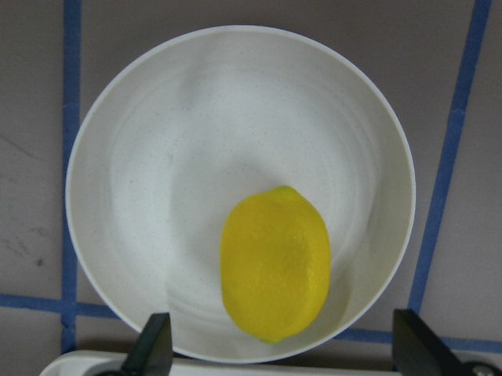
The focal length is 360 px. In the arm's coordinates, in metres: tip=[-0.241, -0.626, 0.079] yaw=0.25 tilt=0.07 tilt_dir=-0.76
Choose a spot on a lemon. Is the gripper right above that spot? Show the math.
Lemon: pixel (274, 262)
Where the gripper would land: (274, 295)
Offset right in the picture ≈ 0.000 m
Offset up in the picture ≈ 0.016 m
Picture right, in the arm's axes = (cos(yaw), sin(yaw)) = (cos(0.25), sin(0.25)) = (0.969, 0.247)
Picture up, in the arm's axes = (-sin(yaw), cos(yaw)) = (-0.247, 0.969)
Move = offset right · picture right + offset up · picture up = 0.000 · (0.969, 0.247) + 0.016 · (-0.247, 0.969) = (-0.004, 0.016) m
Target = tip + move = (-0.241, -0.626) + (-0.004, 0.016) = (-0.245, -0.610) m
Distance to move = √((-0.004)² + 0.016²) = 0.016 m
Lined up (within 0.02 m)? 0.016 < 0.02, so yes
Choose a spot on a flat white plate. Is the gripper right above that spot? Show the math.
Flat white plate: pixel (157, 156)
Where the gripper would land: (274, 295)
Offset right in the picture ≈ -0.065 m
Offset up in the picture ≈ 0.067 m
Picture right, in the arm's axes = (cos(yaw), sin(yaw)) = (cos(0.25), sin(0.25)) = (0.969, 0.247)
Picture up, in the arm's axes = (-sin(yaw), cos(yaw)) = (-0.247, 0.969)
Move = offset right · picture right + offset up · picture up = -0.065 · (0.969, 0.247) + 0.067 · (-0.247, 0.969) = (-0.080, 0.049) m
Target = tip + move = (-0.241, -0.626) + (-0.080, 0.049) = (-0.321, -0.577) m
Distance to move = √((-0.080)² + 0.049²) = 0.094 m
Lined up (within 0.02 m)? 0.094 ≥ 0.02, so no
